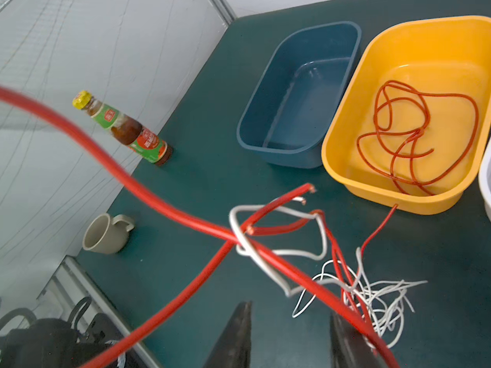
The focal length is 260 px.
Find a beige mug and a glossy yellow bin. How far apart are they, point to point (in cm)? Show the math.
Beige mug: at (107, 233), depth ~ 47.7 cm
Glossy yellow bin: at (446, 55), depth ~ 38.0 cm
Difference across the image ~ 61.8 cm
Depth difference = 47.7 - 38.0 = 9.7 cm
Distance = sqrt(difference across the image**2 + depth difference**2) = sqrt(61.8**2 + 9.7**2) = 62.6 cm
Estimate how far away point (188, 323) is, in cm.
37.4
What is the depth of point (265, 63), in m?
0.619
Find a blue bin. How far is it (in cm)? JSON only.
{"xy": [290, 109], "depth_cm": 49.4}
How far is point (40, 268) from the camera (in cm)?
55.3
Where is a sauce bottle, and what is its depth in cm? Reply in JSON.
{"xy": [127, 130], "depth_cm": 51.2}
